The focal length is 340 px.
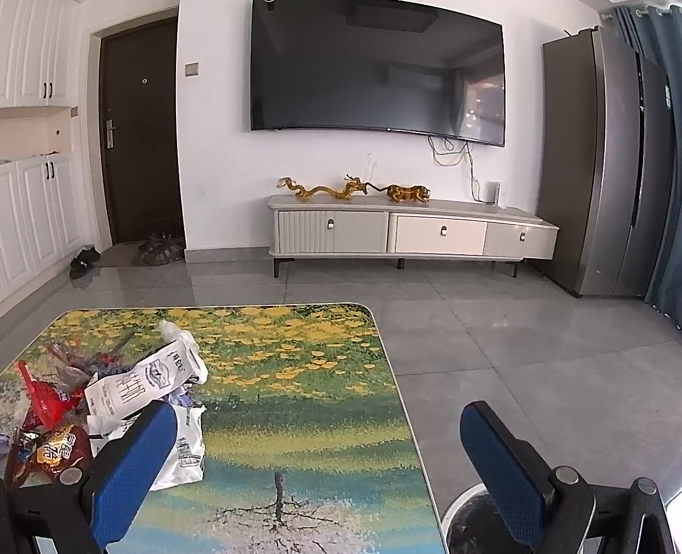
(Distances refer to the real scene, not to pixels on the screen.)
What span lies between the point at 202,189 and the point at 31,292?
141.4 centimetres

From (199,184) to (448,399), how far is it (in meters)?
1.784

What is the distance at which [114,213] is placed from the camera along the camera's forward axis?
2.422m

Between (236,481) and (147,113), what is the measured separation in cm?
283.8

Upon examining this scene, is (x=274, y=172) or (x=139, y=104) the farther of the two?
(x=139, y=104)

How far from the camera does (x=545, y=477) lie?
2.39 inches

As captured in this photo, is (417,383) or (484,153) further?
(484,153)

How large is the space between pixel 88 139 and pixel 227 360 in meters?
2.804

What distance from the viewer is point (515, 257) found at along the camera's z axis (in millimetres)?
1938

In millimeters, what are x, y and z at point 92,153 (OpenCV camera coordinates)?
(-2013, -1093, 2104)

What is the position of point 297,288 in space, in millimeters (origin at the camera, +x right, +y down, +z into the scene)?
(-221, 58, 1709)

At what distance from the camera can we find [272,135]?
181.9 cm

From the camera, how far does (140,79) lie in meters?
2.037

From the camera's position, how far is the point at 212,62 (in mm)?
1612

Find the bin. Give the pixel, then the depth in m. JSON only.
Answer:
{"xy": [467, 540], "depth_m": 0.441}

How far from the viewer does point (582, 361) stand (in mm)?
1156

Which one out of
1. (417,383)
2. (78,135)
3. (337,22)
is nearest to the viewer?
(417,383)

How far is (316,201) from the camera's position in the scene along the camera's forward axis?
1.768 m
